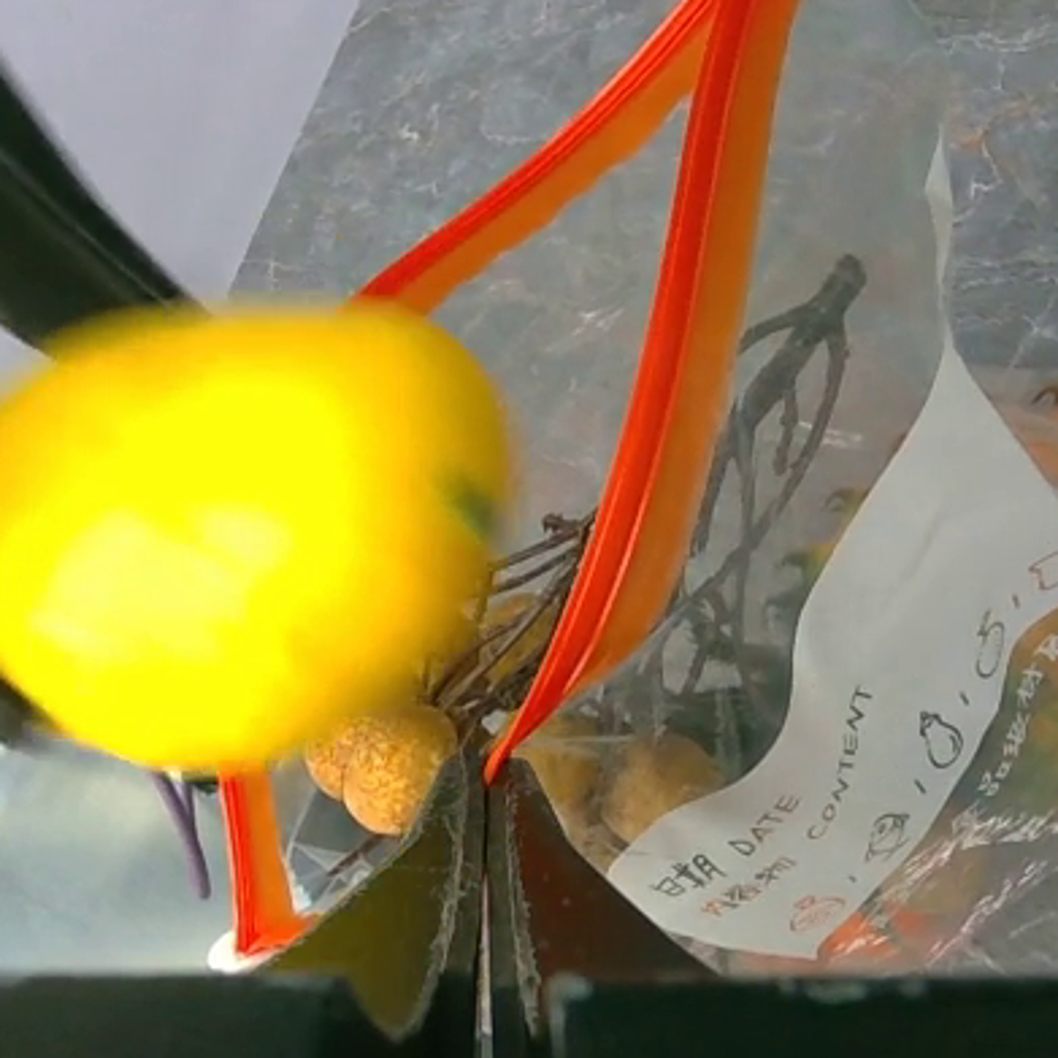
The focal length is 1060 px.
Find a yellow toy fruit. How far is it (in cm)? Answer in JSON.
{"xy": [212, 537], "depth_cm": 12.4}
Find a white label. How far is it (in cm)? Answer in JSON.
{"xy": [961, 550], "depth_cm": 14.6}
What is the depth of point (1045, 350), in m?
0.336
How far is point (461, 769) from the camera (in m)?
0.137
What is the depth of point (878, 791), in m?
0.155
